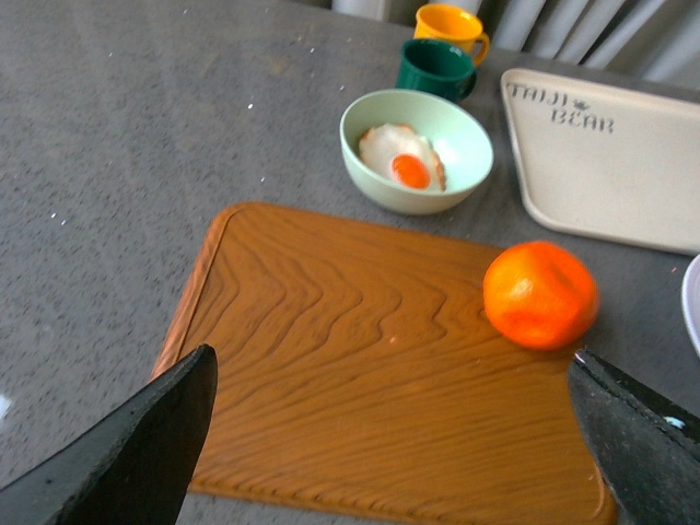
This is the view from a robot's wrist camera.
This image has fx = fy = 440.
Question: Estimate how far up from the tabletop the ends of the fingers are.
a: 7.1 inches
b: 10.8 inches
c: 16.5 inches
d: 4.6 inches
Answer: a

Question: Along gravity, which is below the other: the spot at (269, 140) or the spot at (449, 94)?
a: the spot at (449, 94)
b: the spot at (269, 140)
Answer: b

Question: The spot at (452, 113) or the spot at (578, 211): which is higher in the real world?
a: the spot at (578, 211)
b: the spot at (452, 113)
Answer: b

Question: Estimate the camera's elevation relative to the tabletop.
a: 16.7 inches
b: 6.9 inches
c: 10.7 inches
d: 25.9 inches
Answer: c

